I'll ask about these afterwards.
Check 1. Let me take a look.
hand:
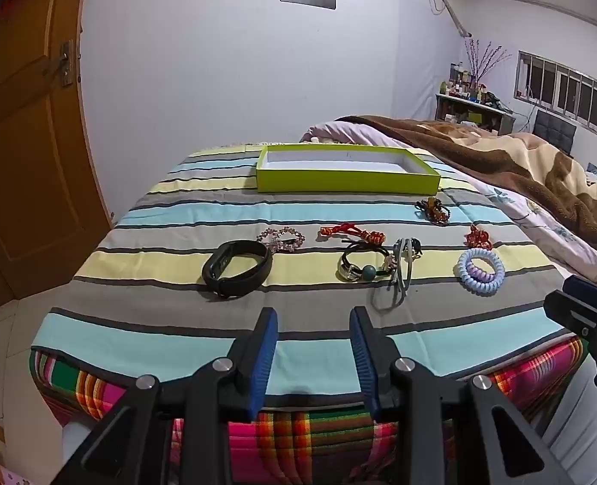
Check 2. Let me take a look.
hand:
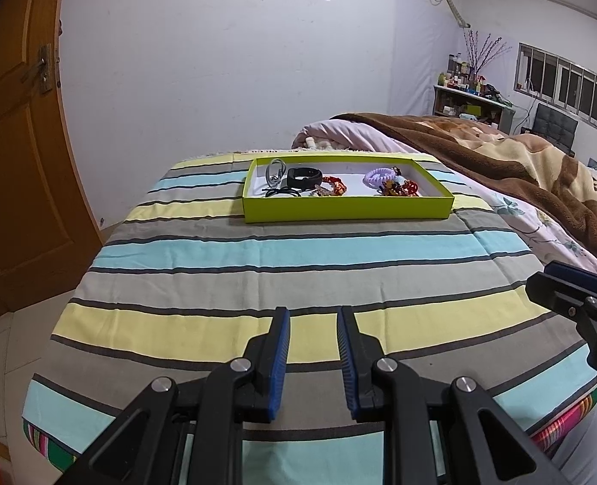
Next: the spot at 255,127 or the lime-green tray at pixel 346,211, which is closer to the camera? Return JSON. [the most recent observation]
{"value": "lime-green tray at pixel 346,211"}
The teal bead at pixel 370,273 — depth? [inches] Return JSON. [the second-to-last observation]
{"value_in": 8.6}
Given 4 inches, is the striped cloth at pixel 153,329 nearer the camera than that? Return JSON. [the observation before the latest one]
{"value": false}
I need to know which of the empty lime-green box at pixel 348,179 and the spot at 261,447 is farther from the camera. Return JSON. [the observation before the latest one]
{"value": "empty lime-green box at pixel 348,179"}
